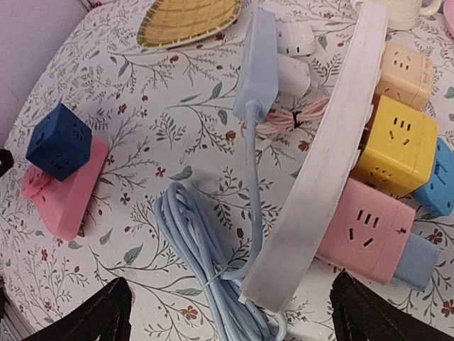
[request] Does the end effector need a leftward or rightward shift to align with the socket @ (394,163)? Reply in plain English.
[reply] That's right.
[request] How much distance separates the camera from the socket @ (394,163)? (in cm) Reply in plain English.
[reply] The depth is 15.0 cm.
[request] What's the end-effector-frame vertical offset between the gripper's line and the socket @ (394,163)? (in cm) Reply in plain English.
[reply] Shift 2.7 cm up to line up.
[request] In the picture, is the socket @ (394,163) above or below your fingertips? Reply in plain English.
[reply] The socket @ (394,163) appears above the fingertips in the picture.
